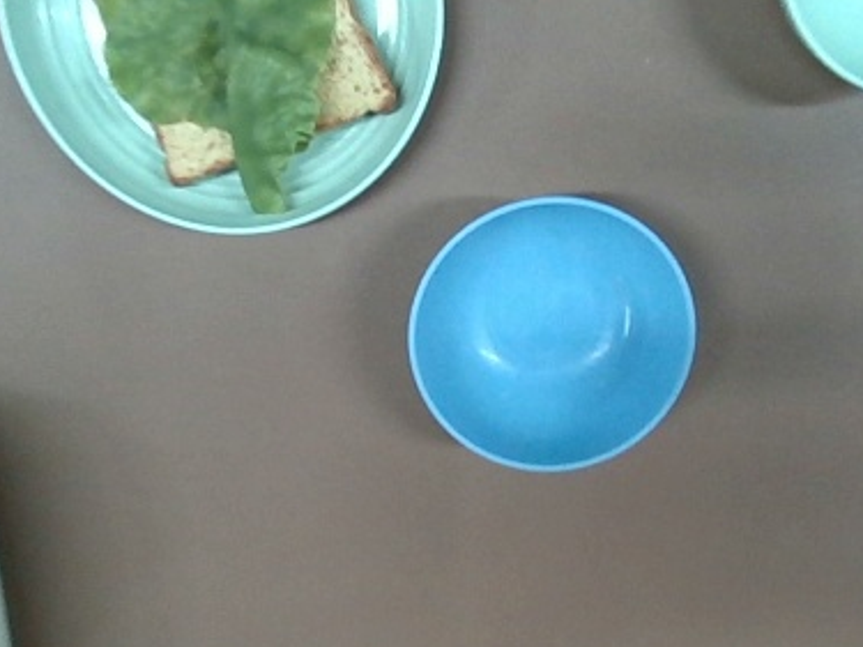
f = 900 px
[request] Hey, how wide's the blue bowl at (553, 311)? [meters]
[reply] 0.135
